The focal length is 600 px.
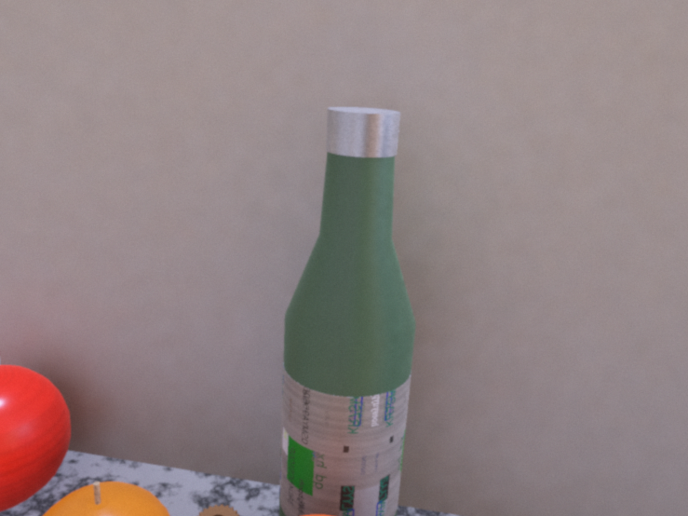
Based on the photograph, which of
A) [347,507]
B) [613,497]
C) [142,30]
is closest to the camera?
[347,507]

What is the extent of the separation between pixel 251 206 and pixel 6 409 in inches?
6.51

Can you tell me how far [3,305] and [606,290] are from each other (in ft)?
1.129

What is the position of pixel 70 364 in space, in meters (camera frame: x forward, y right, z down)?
(0.369, -0.168, 0.066)

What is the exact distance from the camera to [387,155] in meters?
0.242

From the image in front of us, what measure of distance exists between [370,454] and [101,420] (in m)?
0.199

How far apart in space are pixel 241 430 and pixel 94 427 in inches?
3.86

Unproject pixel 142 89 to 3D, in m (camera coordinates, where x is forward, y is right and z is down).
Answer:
(0.310, -0.104, -0.087)

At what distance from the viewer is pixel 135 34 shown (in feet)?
0.990

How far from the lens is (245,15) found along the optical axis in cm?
29.0

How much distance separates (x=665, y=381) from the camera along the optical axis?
30.9 centimetres

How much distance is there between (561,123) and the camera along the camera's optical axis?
0.281 metres

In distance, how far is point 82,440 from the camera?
1.265 ft

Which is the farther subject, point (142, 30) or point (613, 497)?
point (613, 497)

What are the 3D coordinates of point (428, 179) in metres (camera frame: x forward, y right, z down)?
(0.299, 0.042, -0.039)

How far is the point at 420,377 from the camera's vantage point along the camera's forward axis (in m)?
0.332

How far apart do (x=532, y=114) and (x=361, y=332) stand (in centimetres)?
13.2

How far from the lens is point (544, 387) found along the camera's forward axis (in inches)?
12.65

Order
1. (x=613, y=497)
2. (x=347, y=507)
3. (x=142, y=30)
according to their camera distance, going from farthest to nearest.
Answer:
(x=613, y=497) → (x=142, y=30) → (x=347, y=507)

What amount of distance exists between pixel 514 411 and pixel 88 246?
255 millimetres

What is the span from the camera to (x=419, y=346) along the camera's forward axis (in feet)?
1.071
